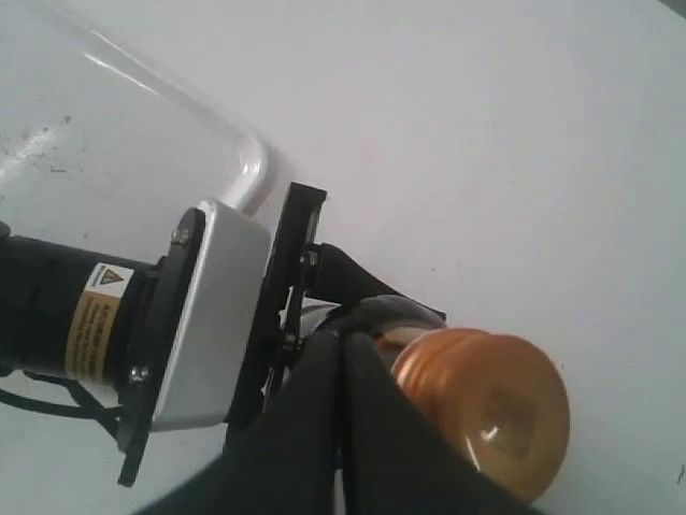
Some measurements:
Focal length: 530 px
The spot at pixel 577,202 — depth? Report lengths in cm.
I'd say 40.8 cm.

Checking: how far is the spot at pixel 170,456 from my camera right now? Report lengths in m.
Depth: 0.331 m.

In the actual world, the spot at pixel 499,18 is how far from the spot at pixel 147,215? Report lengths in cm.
That's roughly 31.5 cm.

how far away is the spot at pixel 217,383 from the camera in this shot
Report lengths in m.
The depth is 0.179 m.

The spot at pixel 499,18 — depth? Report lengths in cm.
About 42.6 cm.

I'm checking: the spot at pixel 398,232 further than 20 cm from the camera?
yes

